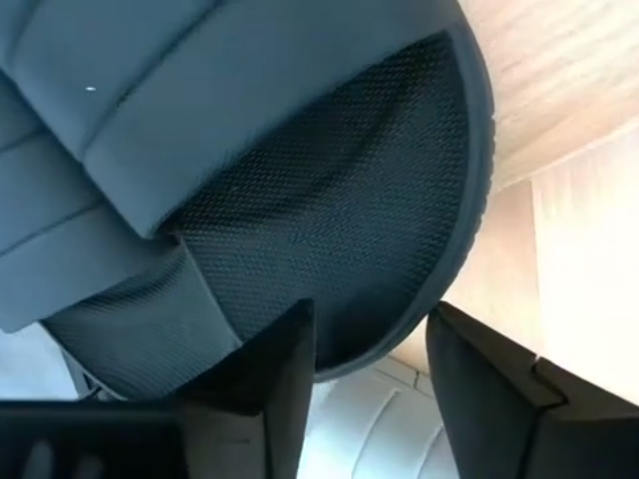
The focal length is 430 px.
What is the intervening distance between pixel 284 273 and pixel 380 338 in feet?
0.114

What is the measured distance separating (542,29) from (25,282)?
165 mm

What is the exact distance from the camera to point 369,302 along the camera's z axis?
0.407 feet

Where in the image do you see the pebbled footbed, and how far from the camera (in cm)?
(318, 228), 12.5 cm

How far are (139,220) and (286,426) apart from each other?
0.229ft

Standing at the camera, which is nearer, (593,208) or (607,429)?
(607,429)

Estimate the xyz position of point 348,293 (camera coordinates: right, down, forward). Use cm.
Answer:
(0.8, 1.6, 12.6)

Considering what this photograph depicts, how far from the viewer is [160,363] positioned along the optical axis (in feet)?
0.521

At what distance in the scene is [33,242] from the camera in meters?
0.122

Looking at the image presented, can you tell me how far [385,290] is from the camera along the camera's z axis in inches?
4.81

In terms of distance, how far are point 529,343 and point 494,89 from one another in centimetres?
11.6

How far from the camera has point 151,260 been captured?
13.4cm

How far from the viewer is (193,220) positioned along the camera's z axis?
5.25 inches

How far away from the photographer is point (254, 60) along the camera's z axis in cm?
8.8

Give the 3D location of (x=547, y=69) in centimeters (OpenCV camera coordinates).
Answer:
(6.7, -5.0, 12.3)

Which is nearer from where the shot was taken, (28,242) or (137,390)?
(28,242)

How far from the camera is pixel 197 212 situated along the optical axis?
132 mm

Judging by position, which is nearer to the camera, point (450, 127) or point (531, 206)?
point (450, 127)
